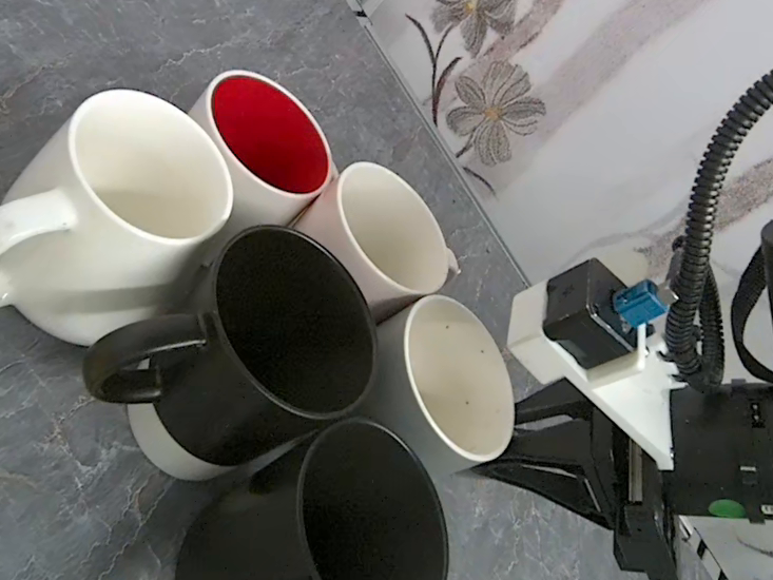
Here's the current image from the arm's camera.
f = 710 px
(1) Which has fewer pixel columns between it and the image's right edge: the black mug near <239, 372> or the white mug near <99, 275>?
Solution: The black mug
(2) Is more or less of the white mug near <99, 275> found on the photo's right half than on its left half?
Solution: Less
